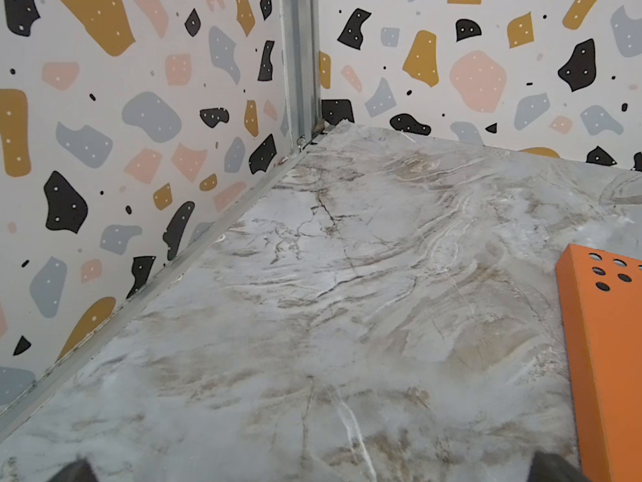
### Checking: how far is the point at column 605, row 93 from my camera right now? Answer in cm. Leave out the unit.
42.3

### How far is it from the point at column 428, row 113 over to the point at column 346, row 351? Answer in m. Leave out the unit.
0.334

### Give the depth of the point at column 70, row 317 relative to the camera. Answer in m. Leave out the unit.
0.324

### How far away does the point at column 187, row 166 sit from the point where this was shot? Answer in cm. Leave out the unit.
40.4

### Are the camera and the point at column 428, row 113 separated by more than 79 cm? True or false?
false

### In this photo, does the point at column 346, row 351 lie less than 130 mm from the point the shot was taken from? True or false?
false

